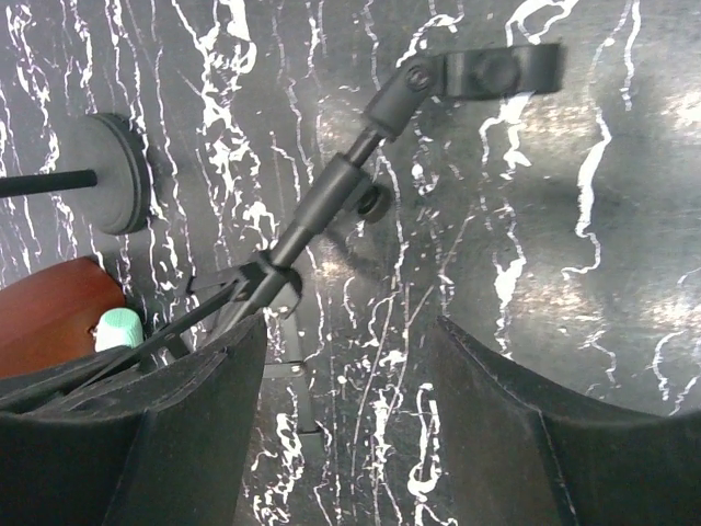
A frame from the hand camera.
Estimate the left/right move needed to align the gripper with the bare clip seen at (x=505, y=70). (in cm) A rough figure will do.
7 centimeters to the right
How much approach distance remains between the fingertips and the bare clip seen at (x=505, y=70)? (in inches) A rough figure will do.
4 inches
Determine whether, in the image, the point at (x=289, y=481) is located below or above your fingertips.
below
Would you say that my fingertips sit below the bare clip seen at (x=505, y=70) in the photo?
yes
